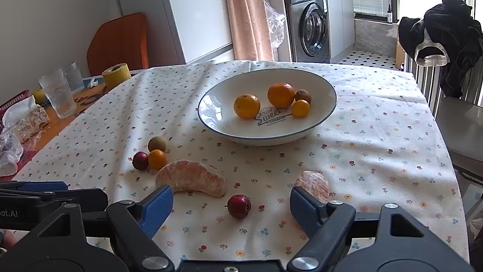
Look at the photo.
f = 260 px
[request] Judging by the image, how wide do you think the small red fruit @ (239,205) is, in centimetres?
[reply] 2.5 centimetres
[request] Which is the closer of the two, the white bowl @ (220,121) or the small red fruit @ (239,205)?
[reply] the small red fruit
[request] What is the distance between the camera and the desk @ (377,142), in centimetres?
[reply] 29.8 centimetres
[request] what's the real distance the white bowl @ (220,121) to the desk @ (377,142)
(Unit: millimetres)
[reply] 230 millimetres
